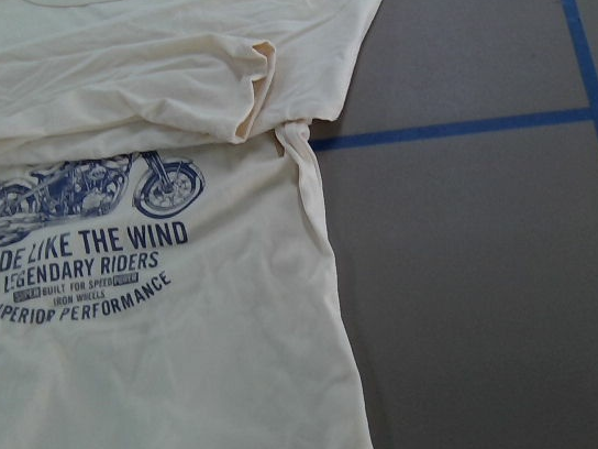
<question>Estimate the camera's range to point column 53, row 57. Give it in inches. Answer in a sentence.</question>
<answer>In this image, the depth of point column 53, row 57 is roughly 16.7 in.</answer>
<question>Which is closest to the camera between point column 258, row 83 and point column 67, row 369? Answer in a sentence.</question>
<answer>Of the two, point column 258, row 83 and point column 67, row 369, the one nearest the camera is point column 67, row 369.</answer>
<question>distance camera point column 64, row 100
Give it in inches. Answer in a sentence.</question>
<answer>The camera's distance to point column 64, row 100 comes out to 15.4 in.</answer>
